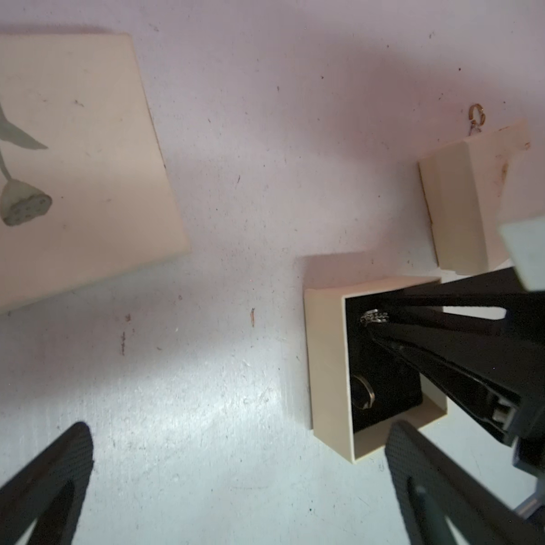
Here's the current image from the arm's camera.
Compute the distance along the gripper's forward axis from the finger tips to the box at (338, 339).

Around 7.0 centimetres to go.

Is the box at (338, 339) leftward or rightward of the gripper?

Easy: right.

